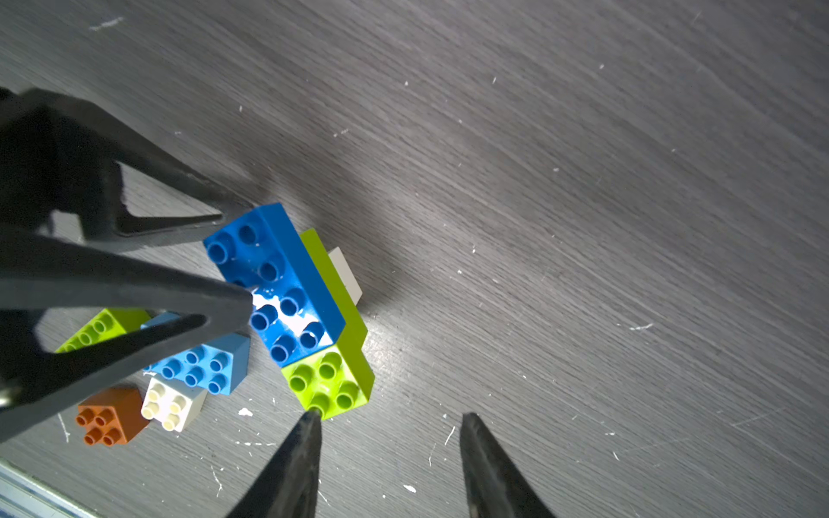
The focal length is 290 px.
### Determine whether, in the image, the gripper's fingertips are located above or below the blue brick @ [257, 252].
below

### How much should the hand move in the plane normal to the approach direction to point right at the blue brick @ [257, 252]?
6.6 centimeters to the left / 3.7 centimeters up

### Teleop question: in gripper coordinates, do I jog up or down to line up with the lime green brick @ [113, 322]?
down

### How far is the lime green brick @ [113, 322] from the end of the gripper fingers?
21.7 centimeters

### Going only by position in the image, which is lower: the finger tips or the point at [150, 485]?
the point at [150, 485]

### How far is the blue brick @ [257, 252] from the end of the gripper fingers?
8.8 centimeters

